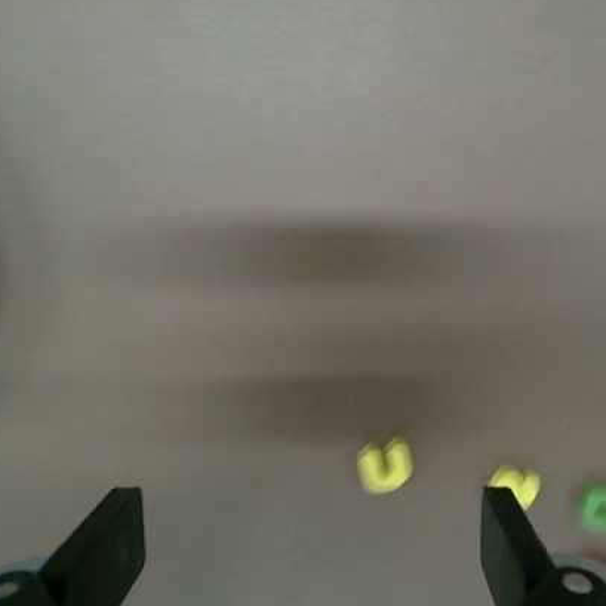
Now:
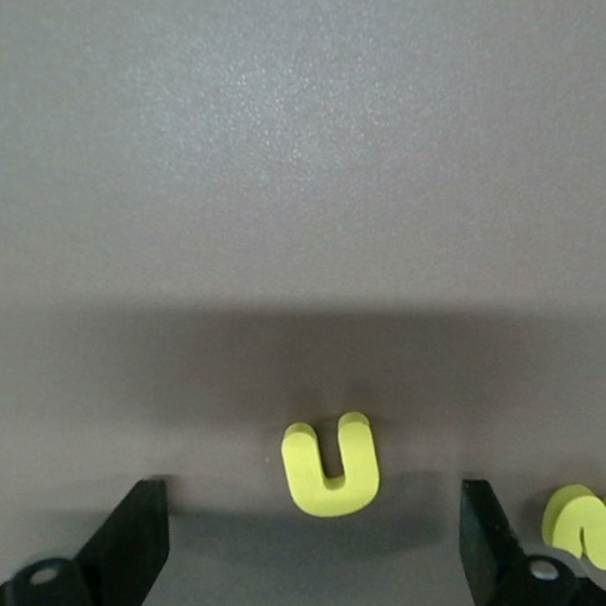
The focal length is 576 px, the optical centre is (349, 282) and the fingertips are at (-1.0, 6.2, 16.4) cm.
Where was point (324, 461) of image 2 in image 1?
[381, 465]
